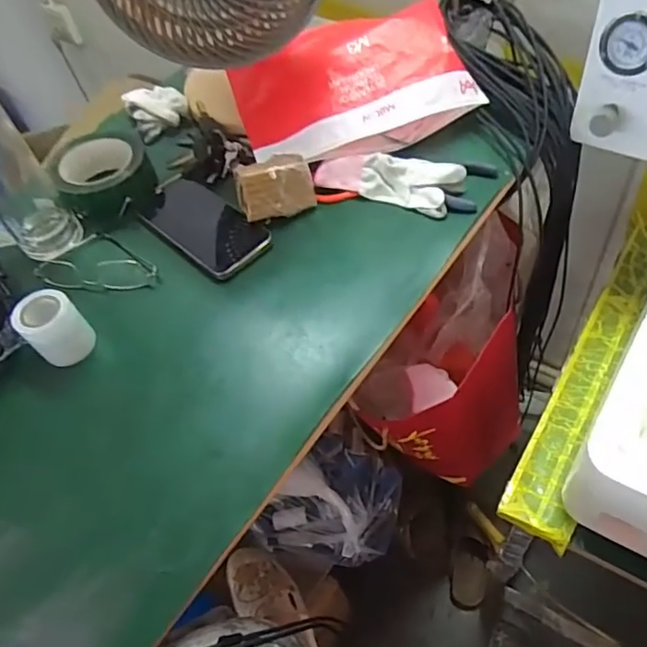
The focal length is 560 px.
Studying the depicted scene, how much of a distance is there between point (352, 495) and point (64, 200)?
49.4 centimetres

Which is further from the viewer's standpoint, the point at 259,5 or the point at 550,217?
the point at 550,217

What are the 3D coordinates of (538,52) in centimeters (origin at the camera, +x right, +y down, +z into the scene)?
(24.6, -30.0, 65.8)

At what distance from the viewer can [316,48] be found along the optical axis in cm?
66.9

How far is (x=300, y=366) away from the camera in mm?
523

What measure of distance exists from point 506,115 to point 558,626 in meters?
0.788

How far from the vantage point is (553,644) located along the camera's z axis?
36.32 inches

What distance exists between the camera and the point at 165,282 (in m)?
0.598

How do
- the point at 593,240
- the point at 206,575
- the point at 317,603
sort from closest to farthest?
the point at 206,575
the point at 317,603
the point at 593,240

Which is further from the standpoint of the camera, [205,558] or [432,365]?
[432,365]

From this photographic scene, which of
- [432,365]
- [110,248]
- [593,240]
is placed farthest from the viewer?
[593,240]

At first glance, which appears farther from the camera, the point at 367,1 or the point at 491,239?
the point at 367,1

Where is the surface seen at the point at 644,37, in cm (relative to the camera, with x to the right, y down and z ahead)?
(30.8, -26.8, 54.9)

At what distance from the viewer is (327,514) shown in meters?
0.756

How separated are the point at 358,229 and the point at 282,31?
23.4 centimetres

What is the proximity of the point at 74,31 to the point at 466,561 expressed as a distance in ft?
5.020

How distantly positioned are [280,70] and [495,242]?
1.027 feet

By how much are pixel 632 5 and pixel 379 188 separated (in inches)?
11.10

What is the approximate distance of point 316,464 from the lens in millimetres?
757

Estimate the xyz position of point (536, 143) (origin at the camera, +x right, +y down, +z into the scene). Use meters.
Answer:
(0.237, -0.194, 0.629)

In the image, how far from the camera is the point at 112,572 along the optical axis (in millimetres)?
416

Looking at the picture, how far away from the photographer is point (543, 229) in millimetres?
724

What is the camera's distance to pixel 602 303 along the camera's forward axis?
28.03 inches
